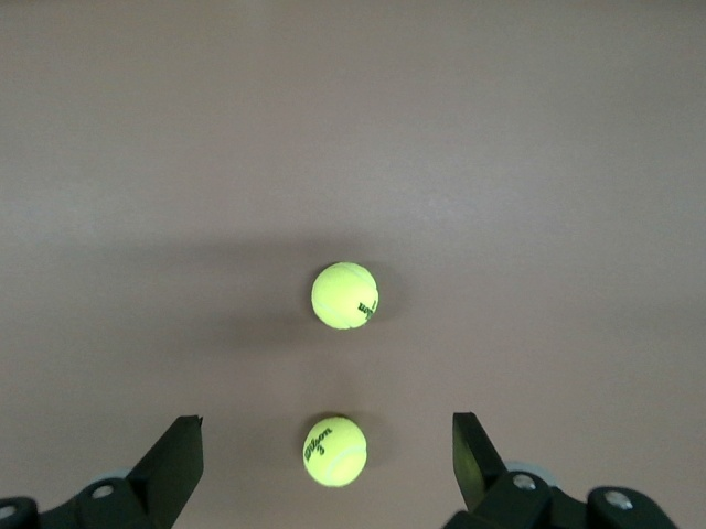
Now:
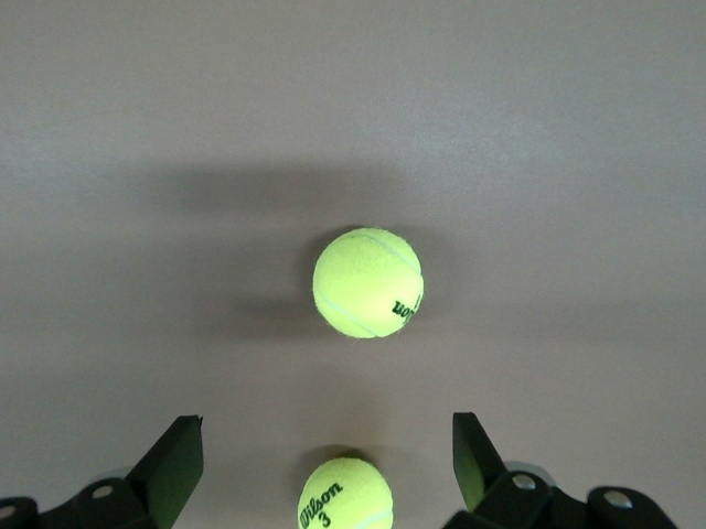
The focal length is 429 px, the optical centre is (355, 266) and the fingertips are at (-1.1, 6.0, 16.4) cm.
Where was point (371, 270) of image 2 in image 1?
[344, 285]
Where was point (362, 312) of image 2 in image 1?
[340, 310]
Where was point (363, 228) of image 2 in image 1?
[341, 262]
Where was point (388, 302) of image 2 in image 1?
[355, 303]
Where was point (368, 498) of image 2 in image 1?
[349, 438]
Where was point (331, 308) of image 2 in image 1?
[322, 308]
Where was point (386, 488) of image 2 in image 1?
[361, 434]
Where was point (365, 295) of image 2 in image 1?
[341, 299]
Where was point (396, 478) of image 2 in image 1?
[370, 434]
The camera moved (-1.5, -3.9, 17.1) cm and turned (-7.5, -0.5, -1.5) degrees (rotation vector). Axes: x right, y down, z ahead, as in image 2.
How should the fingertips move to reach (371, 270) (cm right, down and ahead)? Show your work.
Same point in image 1: (344, 285)
Lens distortion: small
Corrected for the turn = (344, 285) rotated by (7.5, 0.5, 1.5) degrees = (348, 228)
Disparity in y = 228 − 270 = -42 px
Pixels from centre = 228 − 266 = -38 px
Depth = (focal length × move down − pixels from centre × move ahead) / disparity = (429 × (-3.9) − (-38) × 17.1) / (-42) = (-1673.1 − (-649.8)) / (-42) = -1023.3 / (-42) = 24.4 cm
Right of the camera = (x − centre x) × depth / focal length = (371 − 355) × 24.4 / 429 = 0.9 cm
Down from the camera = (y − centre y) × depth / focal length = (270 − 266) × 24.4 / 429 = 0.2 cm
From the fingertips = (right, down, depth) − fingertips = (0.9, 0.2, 24.4) − (-1.1, 6.0, 16.4) = (2.0, -5.8, 8.0) cm
Would closing now pinch that exact spot? no
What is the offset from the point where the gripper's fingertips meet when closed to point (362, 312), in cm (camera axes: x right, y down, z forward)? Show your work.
Same point in image 1: (340, 310)
Lens distortion: small
Corrected for the turn = (340, 310) rotated by (7.5, 0.5, 1.5) degrees = (343, 253)
Disparity in y = 253 − 312 = -59 px
Pixels from centre = 253 − 266 = -13 px
Depth = (focal length × move down − pixels from centre × move ahead) / disparity = (429 × (-3.9) − (-13) × 17.1) / (-59) = (-1673.1 − (-222.3)) / (-59) = -1450.8 / (-59) = 24.6 cm
Right of the camera = (x − centre x) × depth / focal length = (362 − 355) × 24.6 / 429 = 0.4 cm
Down from the camera = (y − centre y) × depth / focal length = (312 − 266) × 24.6 / 429 = 2.6 cm
From the fingertips = (right, down, depth) − fingertips = (0.4, 2.6, 24.6) − (-1.1, 6.0, 16.4) = (1.5, -3.4, 8.2) cm
Would closing now pinch that exact spot? no
